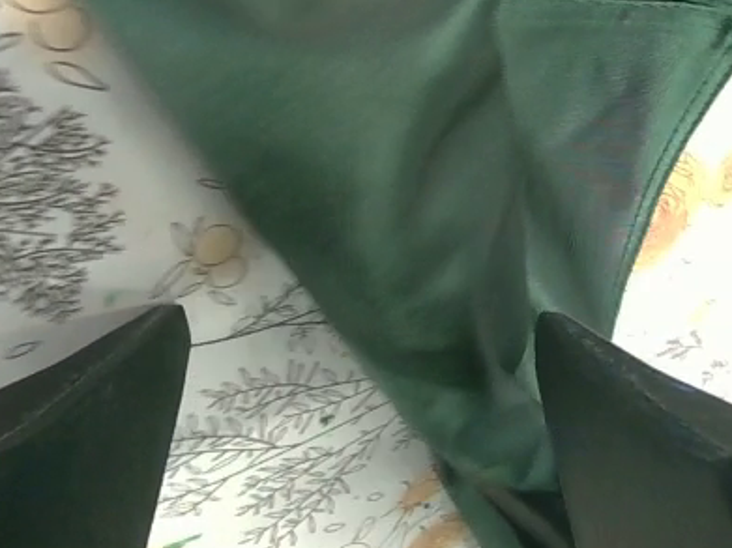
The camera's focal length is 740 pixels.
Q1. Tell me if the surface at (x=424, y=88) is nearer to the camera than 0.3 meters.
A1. yes

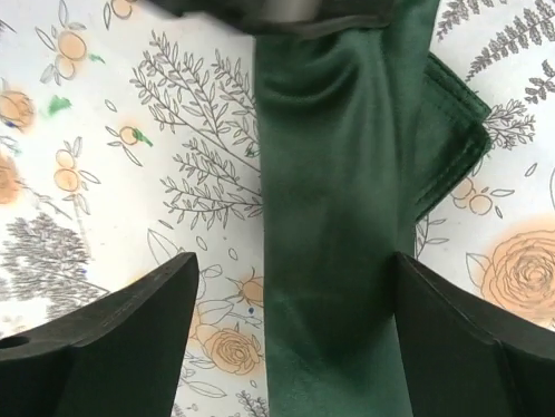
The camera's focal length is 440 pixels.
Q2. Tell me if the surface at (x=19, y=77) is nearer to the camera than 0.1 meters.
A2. no

